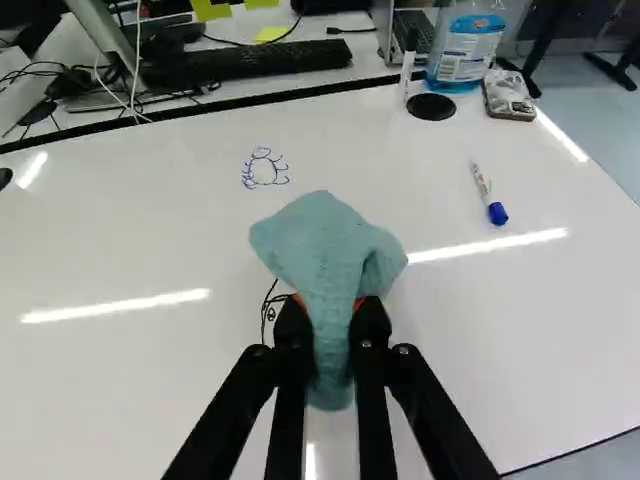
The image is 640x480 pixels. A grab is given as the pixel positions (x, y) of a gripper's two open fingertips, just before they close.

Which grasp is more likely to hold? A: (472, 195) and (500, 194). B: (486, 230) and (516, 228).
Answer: A

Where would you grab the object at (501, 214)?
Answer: [[473, 194], [498, 193]]

